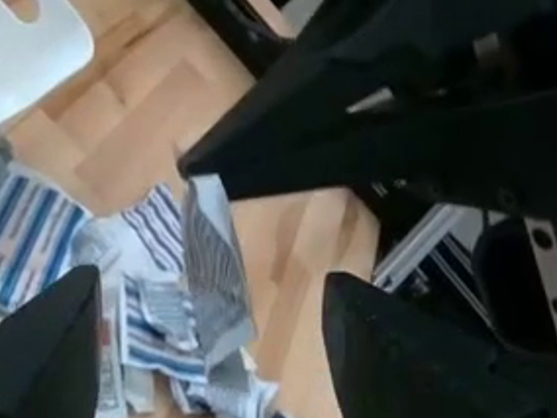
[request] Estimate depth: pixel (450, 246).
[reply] ~77.2 centimetres
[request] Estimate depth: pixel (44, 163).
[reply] ~36.0 centimetres
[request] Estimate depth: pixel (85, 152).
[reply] ~39.8 centimetres
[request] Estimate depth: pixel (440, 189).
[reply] ~14.1 centimetres
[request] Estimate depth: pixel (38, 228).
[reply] ~31.5 centimetres
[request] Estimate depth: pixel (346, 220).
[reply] ~68.3 centimetres
